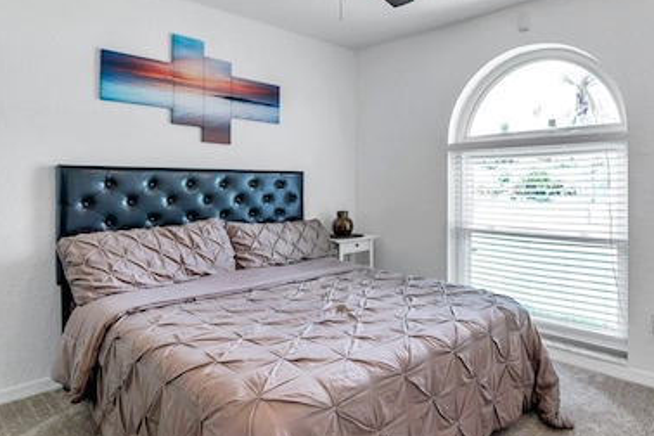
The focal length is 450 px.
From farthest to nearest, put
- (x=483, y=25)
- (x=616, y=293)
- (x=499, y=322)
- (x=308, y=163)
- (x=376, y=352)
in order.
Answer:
(x=308, y=163) → (x=483, y=25) → (x=616, y=293) → (x=499, y=322) → (x=376, y=352)

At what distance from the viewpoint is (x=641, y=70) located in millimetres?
2260

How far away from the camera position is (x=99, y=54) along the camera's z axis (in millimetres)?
2905

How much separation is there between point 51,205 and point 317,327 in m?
1.85

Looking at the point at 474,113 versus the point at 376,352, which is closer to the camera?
the point at 376,352

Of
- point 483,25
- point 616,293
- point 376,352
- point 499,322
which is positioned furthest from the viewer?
point 483,25

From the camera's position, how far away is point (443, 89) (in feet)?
10.9

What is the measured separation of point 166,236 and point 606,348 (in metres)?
2.74

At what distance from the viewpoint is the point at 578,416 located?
214 cm

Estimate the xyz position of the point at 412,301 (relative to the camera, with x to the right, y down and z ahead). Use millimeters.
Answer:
(428, 397, 2171)

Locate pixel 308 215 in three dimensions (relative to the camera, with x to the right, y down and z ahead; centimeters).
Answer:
(-11, -4, 391)

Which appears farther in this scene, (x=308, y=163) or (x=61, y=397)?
(x=308, y=163)

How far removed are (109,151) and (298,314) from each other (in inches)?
66.9

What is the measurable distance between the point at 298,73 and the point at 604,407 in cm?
314

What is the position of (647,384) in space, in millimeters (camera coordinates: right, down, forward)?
(1815, 947, 2353)

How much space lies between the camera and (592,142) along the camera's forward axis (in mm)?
2575

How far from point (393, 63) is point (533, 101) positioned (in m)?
1.29

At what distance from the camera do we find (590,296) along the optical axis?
2.68 metres

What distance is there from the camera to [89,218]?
9.38 ft

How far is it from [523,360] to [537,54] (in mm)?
2038

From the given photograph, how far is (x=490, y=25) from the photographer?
9.73ft

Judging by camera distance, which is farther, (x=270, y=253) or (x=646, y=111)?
(x=270, y=253)

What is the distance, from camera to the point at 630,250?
2.39 meters
